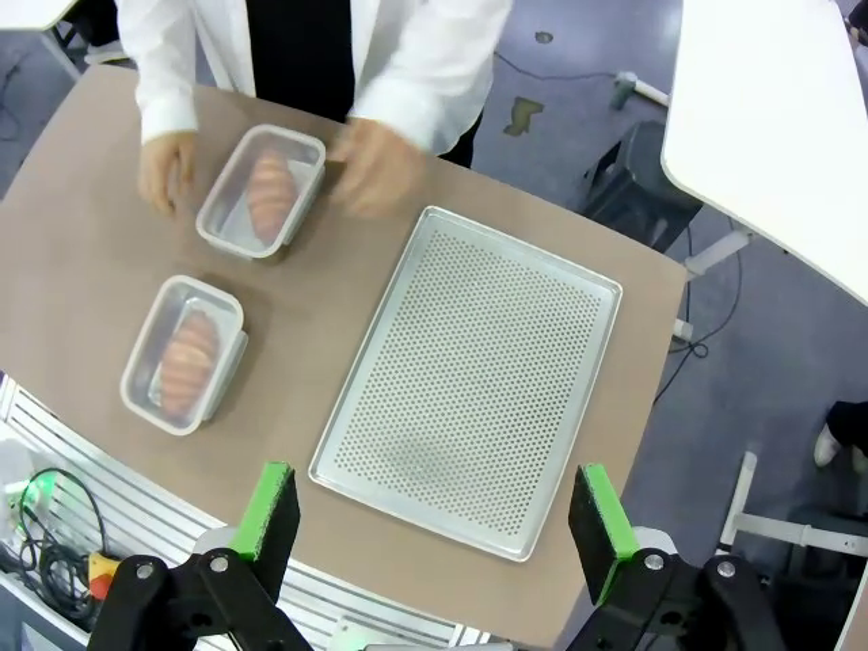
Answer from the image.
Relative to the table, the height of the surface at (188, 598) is 0.539 m.
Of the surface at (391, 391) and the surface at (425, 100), the surface at (425, 100) is higher.
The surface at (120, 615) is 0.552 m above the table.
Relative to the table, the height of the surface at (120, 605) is 0.550 m.
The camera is 0.639 m above the table.
